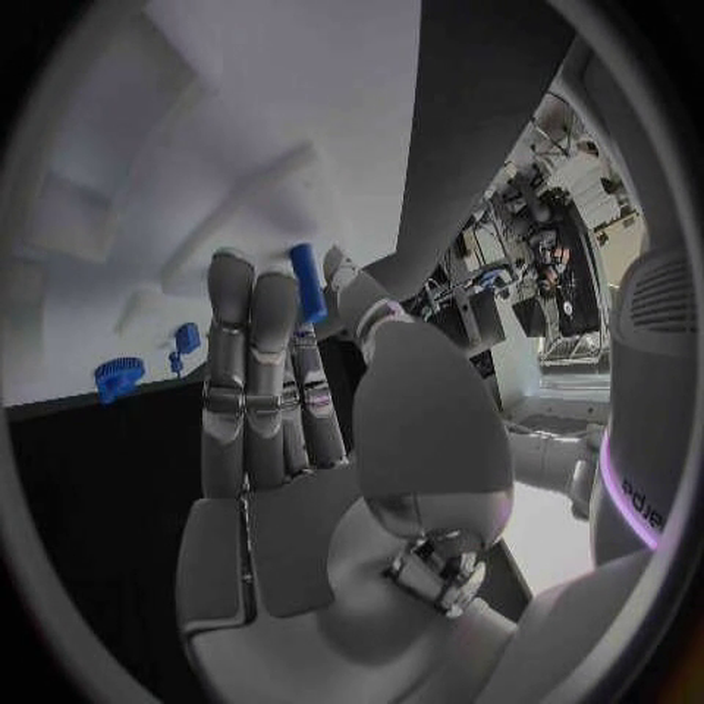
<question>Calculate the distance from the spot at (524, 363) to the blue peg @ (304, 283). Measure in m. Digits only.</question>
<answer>3.612</answer>
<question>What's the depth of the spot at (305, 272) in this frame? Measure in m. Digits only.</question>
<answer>0.124</answer>
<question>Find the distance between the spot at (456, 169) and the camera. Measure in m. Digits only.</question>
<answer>0.119</answer>
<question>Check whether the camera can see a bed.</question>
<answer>nope</answer>
